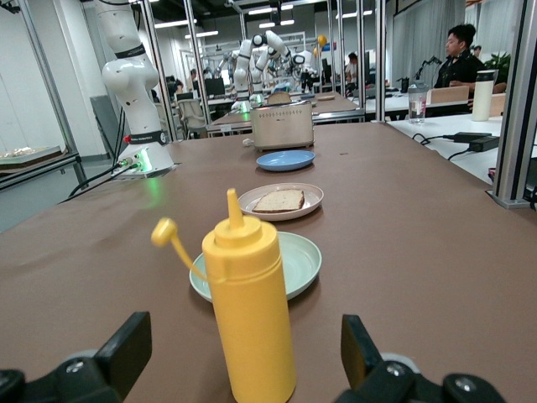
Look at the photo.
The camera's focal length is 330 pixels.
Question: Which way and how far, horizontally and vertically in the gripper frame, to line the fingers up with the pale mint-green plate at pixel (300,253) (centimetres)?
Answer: right: 6.3 and down: 6.3

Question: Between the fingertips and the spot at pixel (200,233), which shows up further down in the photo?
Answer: the fingertips

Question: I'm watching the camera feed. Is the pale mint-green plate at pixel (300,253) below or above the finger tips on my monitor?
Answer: above

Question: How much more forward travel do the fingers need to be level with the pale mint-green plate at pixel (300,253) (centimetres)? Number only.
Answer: 35.3

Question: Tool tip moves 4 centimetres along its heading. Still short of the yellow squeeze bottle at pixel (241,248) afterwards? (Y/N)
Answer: Y

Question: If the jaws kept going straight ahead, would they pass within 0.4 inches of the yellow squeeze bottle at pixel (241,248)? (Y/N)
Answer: N

